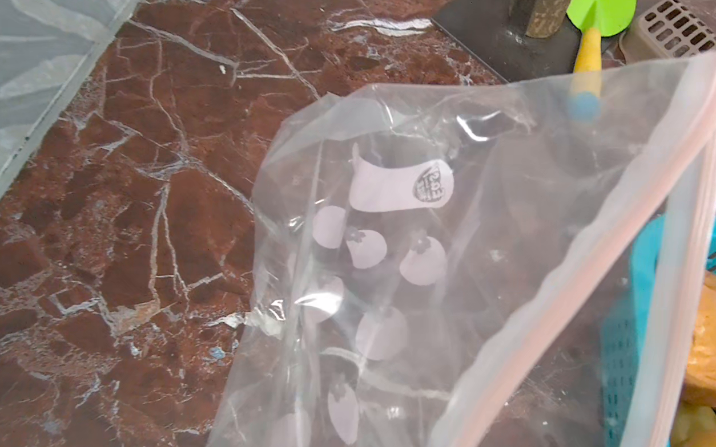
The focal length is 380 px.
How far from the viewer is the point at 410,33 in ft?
1.247

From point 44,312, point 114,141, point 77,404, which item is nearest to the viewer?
point 77,404

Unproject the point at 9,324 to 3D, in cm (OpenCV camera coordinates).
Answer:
(-23.8, 6.9, 31.2)

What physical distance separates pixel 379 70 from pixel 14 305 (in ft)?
1.066

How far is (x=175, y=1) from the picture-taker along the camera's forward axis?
0.410 m

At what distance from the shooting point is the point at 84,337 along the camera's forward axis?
0.303 metres

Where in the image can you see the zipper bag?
(416, 281)

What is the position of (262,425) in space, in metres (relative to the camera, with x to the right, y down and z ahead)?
(-0.063, 0.130, 0.266)

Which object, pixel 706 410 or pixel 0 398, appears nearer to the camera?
pixel 706 410

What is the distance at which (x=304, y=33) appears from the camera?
0.387 meters

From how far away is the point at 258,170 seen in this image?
1.115 ft

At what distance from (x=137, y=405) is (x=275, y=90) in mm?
252

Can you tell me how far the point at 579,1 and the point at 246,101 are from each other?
1.075 ft

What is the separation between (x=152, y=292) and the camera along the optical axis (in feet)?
1.019

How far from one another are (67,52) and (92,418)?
0.331m

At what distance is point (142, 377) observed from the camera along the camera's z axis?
28.9 centimetres

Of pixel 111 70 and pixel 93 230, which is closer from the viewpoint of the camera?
pixel 93 230

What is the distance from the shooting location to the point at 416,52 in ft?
1.220
